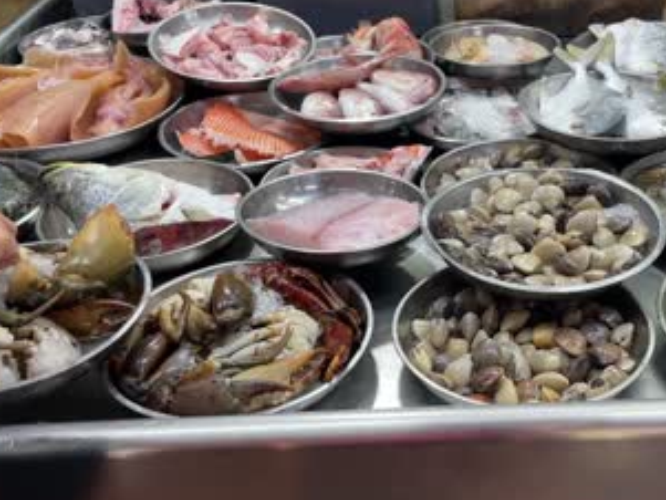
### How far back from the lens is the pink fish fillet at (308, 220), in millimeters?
1327 mm.

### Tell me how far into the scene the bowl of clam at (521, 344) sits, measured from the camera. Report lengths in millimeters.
1219 mm.

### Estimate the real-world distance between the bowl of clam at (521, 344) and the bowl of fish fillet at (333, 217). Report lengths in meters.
0.250 m.

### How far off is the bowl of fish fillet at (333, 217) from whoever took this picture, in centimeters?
133.7 cm.

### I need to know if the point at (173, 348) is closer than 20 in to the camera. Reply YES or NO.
NO.

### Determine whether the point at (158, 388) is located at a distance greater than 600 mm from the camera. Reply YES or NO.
YES.

